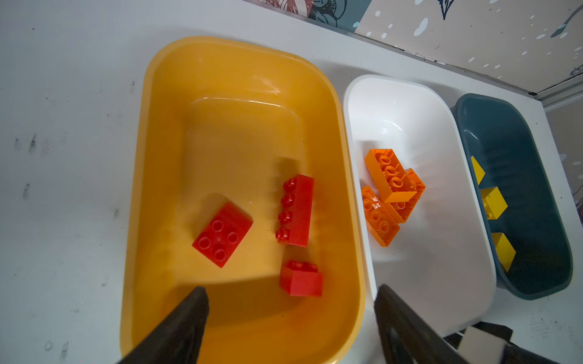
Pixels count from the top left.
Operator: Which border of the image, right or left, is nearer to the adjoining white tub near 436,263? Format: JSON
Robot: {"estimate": "right"}
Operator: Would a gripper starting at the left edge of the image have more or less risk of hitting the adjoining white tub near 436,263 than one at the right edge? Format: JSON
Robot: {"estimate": "less"}
